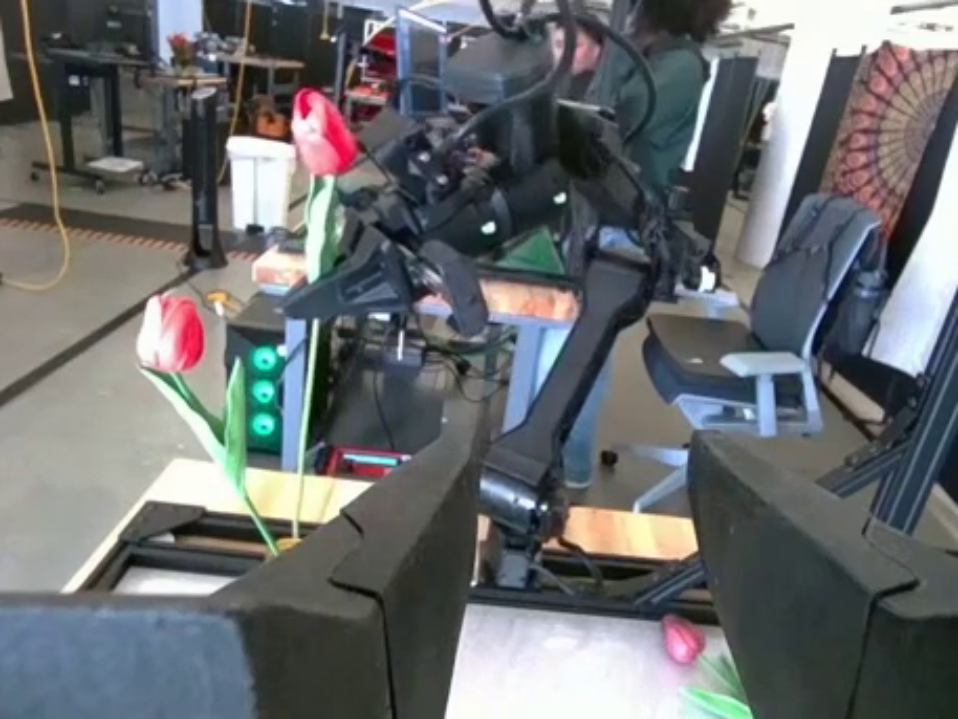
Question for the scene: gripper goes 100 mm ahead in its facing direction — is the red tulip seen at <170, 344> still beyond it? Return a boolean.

true

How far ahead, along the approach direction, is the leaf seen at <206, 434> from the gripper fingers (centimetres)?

approx. 29.4 cm

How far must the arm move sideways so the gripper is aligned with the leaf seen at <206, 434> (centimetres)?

left 22.1 cm

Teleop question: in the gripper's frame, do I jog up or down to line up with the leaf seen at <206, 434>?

down

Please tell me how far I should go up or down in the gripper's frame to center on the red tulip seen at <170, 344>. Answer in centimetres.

down 8.1 cm

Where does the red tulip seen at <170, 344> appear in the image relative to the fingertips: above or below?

above

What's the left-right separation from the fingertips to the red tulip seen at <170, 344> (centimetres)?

left 22.6 cm

